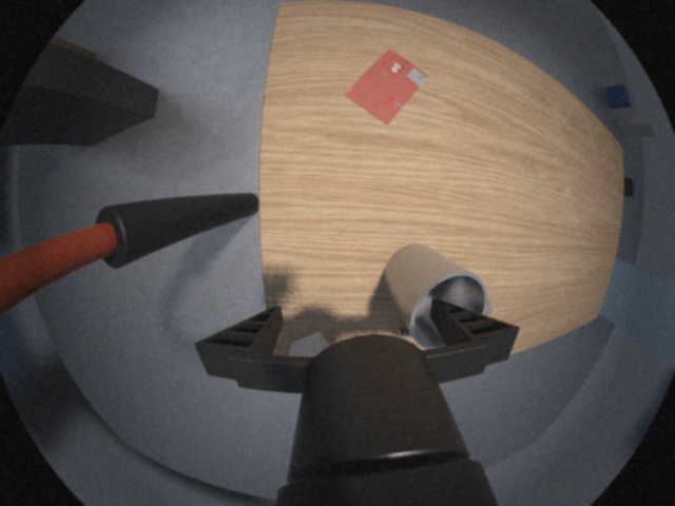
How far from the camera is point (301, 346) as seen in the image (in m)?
0.239

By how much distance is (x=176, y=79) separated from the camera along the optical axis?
0.610 m

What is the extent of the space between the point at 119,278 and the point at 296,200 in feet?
4.642

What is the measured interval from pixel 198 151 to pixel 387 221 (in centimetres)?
88.7

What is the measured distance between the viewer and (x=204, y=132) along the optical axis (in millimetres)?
703

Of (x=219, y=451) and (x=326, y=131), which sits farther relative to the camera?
(x=219, y=451)

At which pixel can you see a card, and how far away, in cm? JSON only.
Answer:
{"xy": [387, 85], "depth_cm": 18.0}

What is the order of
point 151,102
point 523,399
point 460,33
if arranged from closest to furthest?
point 460,33 < point 151,102 < point 523,399

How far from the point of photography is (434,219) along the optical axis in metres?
0.221

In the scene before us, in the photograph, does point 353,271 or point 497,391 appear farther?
point 497,391

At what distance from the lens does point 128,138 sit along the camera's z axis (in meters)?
0.660

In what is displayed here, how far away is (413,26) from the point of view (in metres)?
0.155

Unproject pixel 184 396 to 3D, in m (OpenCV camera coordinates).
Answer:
(-1.123, 1.053, 1.110)

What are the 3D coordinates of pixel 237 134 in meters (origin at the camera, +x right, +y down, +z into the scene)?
(-0.387, -0.460, 0.718)

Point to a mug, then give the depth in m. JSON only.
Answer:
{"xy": [422, 275], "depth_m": 0.160}

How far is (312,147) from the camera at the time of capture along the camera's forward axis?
19.8cm

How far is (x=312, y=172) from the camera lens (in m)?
0.204

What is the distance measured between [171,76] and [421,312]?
1.313 m

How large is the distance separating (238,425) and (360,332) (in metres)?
1.688
